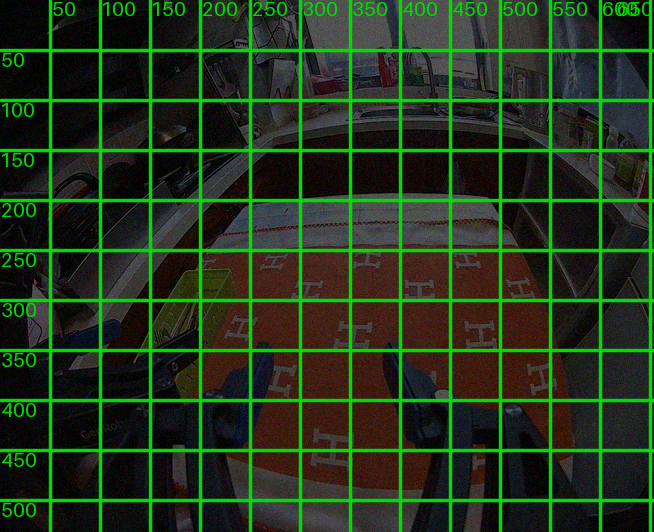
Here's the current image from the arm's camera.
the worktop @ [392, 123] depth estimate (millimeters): 794
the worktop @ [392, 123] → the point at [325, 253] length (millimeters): 695
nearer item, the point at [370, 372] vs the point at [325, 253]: point at [370, 372]
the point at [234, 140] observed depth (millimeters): 862
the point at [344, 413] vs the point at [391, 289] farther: point at [391, 289]
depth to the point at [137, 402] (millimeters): 74
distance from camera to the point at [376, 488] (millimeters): 187
